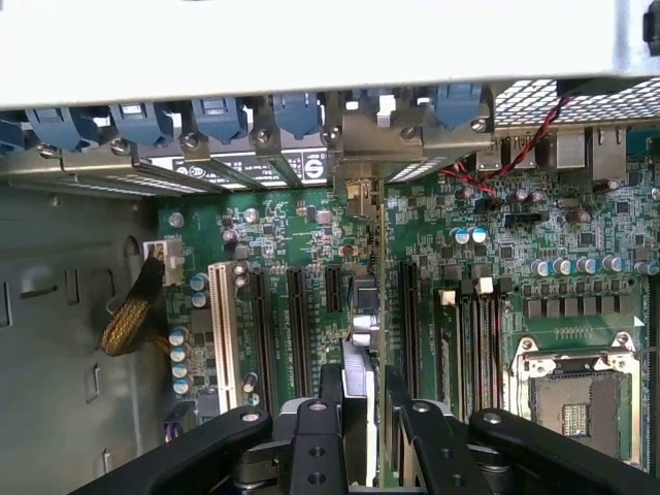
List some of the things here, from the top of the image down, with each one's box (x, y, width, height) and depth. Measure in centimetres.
blue plastic clip: [432, 84, 50, 46], 10.1 cm
blue plastic clip: [273, 93, 50, 47], 10.1 cm
blue plastic clip: [192, 98, 56, 46], 10.1 cm
blue plastic clip: [110, 103, 64, 43], 10.2 cm
blue plastic clip: [26, 107, 73, 46], 10.1 cm
green computer motherboard: [159, 133, 501, 336], 22.9 cm
black cable bundle: [100, 254, 65, 103], 16.0 cm

